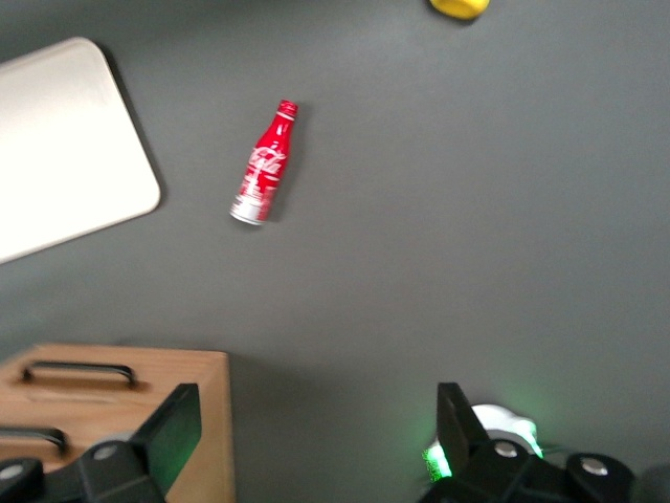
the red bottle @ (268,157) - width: 5 centimeters
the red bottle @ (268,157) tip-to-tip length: 18 centimeters
